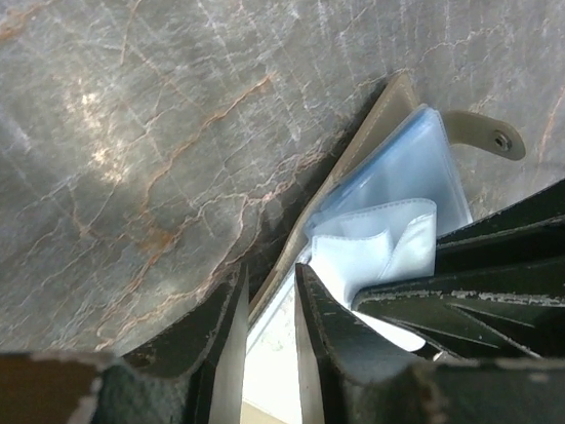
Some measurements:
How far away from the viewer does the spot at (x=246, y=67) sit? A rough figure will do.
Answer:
approx. 0.15 metres
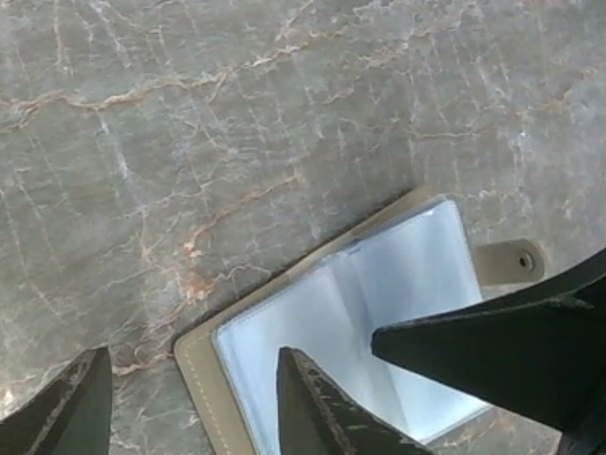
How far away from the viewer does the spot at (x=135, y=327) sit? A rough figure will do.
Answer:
approx. 0.23 metres
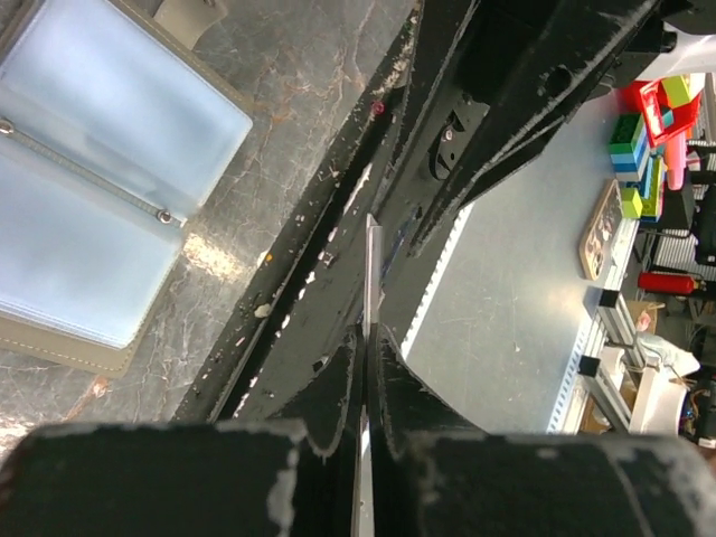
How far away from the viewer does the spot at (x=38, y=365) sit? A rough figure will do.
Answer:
approx. 0.21 metres
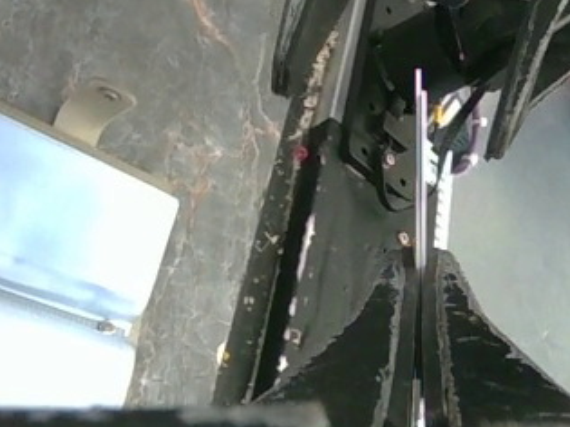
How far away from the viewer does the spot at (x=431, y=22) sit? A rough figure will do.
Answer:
approx. 0.53 metres
